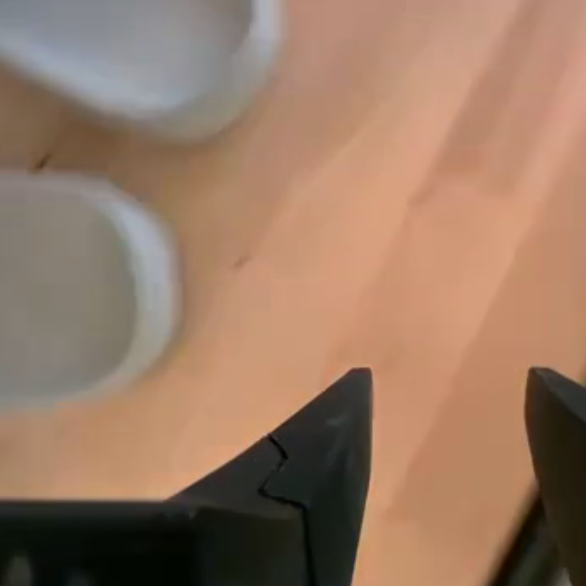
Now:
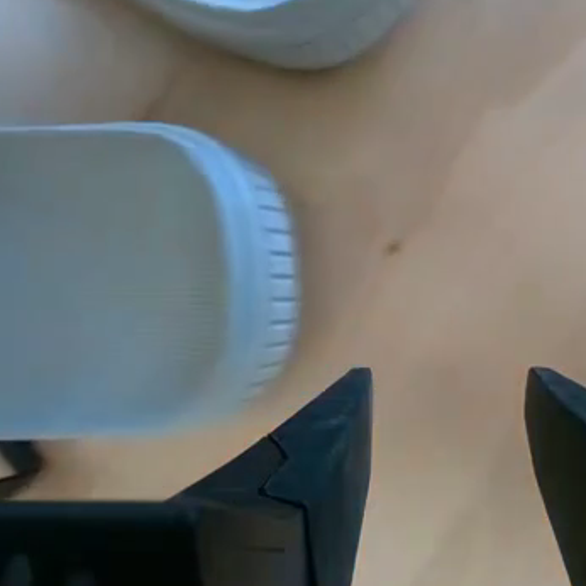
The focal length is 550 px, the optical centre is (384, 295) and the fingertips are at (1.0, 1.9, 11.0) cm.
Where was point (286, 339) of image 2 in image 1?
[166, 333]
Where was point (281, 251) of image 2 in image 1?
[167, 271]
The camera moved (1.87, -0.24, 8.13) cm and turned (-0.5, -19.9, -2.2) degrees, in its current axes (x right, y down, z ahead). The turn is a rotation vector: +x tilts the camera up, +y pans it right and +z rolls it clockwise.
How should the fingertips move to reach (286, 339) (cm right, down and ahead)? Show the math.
Match in image 1: (166, 333)
Lens distortion: small
Without the rotation = (166, 333) rotated by (0.5, 19.9, 2.2) degrees = (366, 321)
Parallax in x = 366 − 286 = 80 px
Pixels from centre = 366 − 384 = -18 px
Depth = (focal length × move right − pixels from centre × move ahead) ÷ parallax = (550 × 1.87 − (-18) × 8.13) ÷ 80 = (1028.5 − (-146.34)) ÷ 80 = 1174.84 ÷ 80 = 14.7 cm
Right of the camera = (x − centre x) × depth ÷ focal length = (286 − 384) × 14.7 ÷ 550 = -2.6 cm
Down from the camera = (y − centre y) × depth ÷ focal length = (339 − 295) × 14.7 ÷ 550 = 1.2 cm
Offset = (right, down, depth) − fingertips = (-2.6, 1.2, 14.7) − (1.0, 1.9, 11.0) = (-3.6, -0.7, 3.7) cm
Would the fingertips close on that exact spot? no
